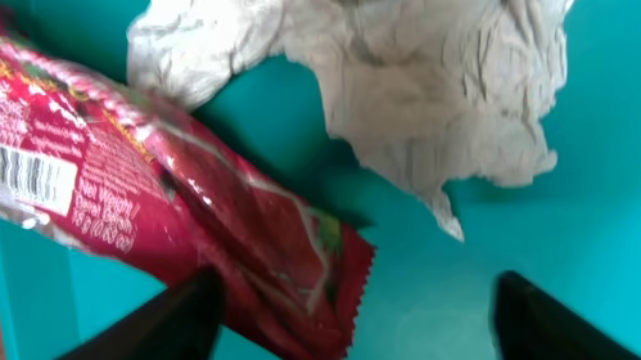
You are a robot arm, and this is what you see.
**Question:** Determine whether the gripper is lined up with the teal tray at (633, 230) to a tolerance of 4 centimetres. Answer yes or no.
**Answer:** no

